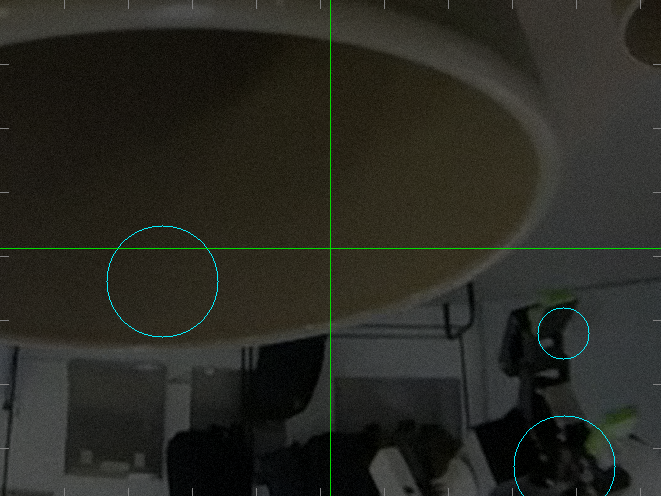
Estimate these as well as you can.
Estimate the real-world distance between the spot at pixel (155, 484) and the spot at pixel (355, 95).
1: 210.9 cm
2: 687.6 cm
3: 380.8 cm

3

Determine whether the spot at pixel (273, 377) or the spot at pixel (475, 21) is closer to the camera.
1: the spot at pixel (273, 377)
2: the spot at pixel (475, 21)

2

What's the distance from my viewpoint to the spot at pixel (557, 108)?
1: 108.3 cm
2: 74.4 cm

2

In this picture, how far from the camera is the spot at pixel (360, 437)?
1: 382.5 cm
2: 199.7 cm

1

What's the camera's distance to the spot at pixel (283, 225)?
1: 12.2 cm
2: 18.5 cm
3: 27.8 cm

1

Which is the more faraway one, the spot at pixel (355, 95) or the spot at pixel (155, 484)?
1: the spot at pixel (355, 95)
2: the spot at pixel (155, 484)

2

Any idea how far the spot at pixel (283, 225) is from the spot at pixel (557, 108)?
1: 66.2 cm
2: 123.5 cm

1

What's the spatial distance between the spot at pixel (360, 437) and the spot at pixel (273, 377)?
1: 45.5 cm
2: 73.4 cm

1

